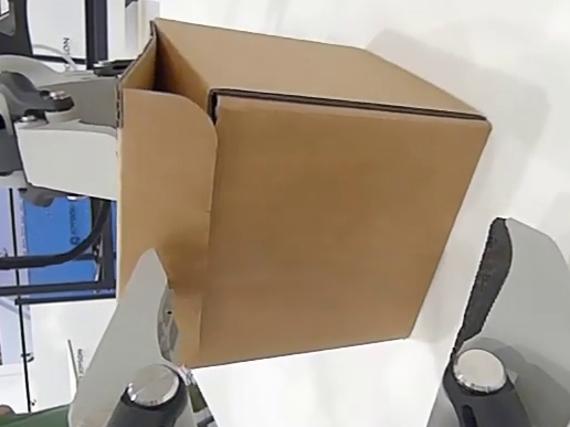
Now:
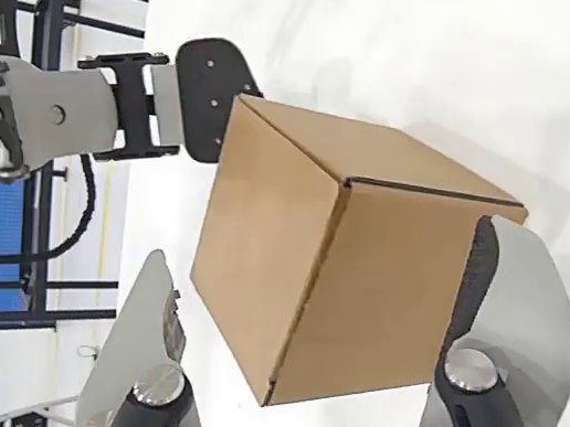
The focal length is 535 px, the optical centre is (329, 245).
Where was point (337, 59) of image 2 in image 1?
out of view
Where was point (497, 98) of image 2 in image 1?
out of view
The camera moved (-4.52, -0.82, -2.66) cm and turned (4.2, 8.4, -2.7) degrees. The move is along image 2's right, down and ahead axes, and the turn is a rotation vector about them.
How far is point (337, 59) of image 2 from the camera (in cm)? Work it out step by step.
In image 1: out of view, so can't triangulate
Estimated depth ≈ 29.1 cm
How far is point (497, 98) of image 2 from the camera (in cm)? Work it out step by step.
In image 1: out of view, so can't triangulate
Estimated depth ≈ 20.1 cm
